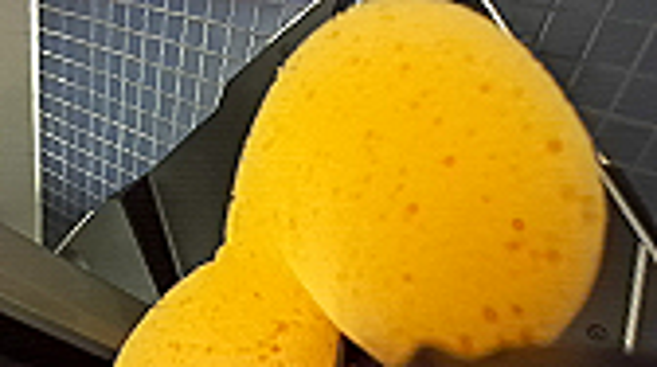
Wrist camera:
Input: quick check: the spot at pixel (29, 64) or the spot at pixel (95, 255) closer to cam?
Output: spot at pixel (95, 255)
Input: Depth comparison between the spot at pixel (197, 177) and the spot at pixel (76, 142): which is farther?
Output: spot at pixel (76, 142)
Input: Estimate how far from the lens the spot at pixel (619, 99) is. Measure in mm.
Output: 402
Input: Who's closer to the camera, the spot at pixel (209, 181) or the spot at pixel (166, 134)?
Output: spot at pixel (209, 181)
